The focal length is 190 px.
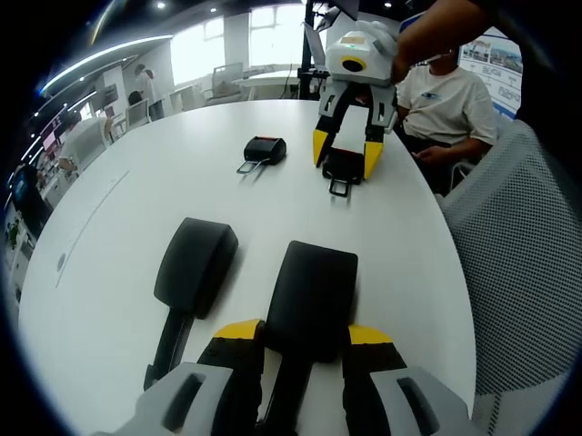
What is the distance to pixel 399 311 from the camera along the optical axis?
12.7 cm

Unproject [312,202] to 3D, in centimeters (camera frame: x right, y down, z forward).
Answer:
(1.4, -3.3, 20.0)

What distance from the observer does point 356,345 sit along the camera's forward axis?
0.081m

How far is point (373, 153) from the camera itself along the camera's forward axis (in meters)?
0.207

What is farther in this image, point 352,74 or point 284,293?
point 352,74

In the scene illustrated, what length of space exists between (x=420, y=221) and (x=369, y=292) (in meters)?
0.114

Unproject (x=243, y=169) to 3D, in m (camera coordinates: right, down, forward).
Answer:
(-0.075, -0.086, 0.240)

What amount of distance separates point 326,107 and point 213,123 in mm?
310

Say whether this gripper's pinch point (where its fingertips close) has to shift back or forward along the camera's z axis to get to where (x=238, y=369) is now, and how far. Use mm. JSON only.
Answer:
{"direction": "back", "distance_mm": 53}

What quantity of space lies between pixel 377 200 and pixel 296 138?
18.4 centimetres

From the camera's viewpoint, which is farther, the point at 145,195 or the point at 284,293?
the point at 145,195

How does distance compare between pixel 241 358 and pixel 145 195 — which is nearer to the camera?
pixel 241 358

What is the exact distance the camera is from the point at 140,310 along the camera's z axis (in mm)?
116

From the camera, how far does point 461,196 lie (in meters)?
0.186

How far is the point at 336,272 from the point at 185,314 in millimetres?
112

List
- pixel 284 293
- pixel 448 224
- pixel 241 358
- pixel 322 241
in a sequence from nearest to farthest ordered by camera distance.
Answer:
pixel 241 358, pixel 284 293, pixel 322 241, pixel 448 224

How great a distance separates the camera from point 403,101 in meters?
0.723

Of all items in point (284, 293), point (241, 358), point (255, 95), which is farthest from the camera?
point (255, 95)

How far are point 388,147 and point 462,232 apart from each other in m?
0.206

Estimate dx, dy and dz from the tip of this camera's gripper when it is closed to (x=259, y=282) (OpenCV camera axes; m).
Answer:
(-0.034, -0.021, 0.026)

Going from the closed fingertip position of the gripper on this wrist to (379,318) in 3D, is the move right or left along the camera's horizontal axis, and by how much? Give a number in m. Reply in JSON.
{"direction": "right", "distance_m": 0.056}

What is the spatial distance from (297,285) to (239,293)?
5.4 cm

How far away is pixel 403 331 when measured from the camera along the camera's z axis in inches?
4.61

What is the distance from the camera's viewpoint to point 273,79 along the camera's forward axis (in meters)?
1.355

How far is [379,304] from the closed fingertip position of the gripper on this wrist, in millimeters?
60

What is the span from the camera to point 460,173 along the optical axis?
1.951 ft

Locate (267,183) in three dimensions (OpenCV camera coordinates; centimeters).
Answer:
(-3.7, -5.8, 21.7)
